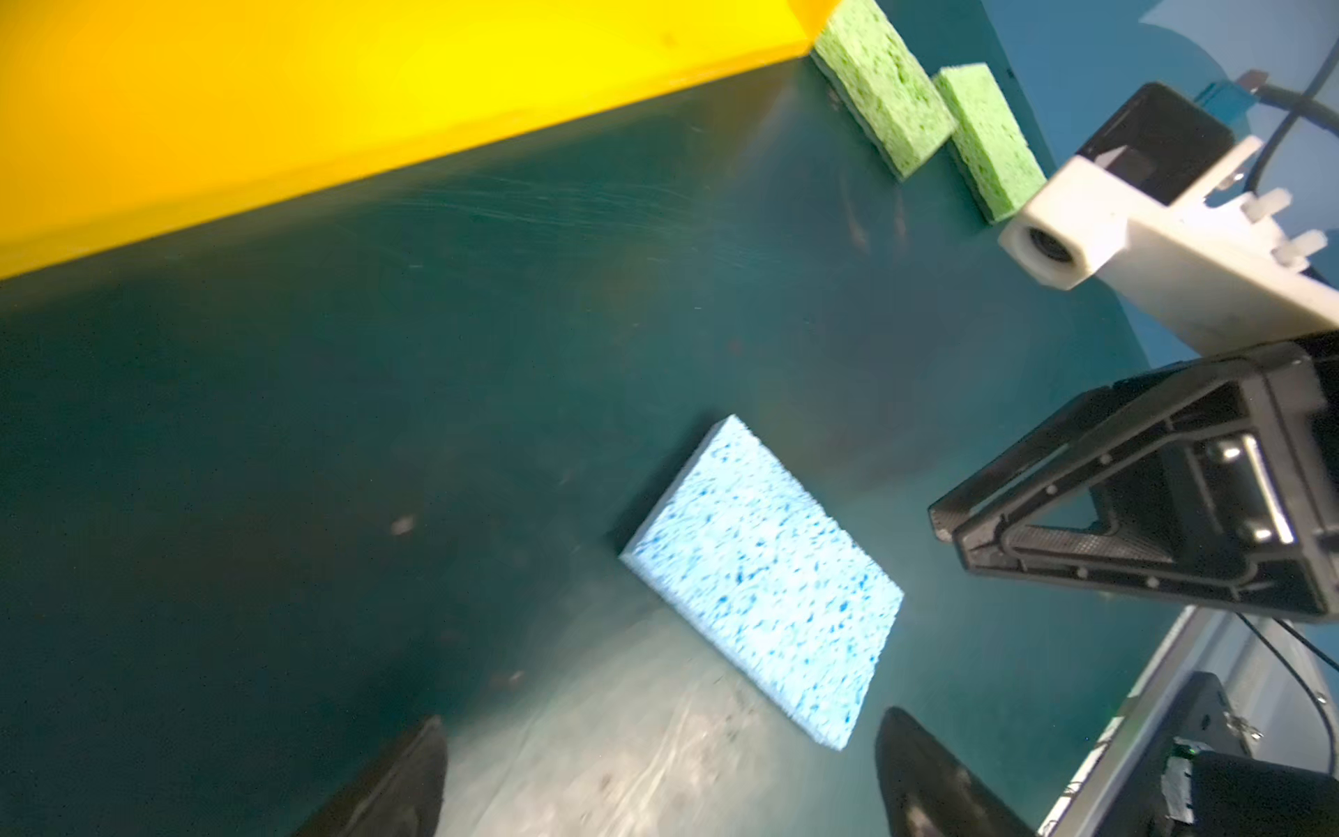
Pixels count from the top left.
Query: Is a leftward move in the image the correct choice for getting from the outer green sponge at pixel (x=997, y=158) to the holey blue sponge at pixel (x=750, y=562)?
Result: Yes
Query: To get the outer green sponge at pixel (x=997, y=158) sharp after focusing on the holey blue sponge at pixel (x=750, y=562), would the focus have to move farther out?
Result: Yes
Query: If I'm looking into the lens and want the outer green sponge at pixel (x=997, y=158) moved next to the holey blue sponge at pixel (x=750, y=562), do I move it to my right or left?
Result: Right
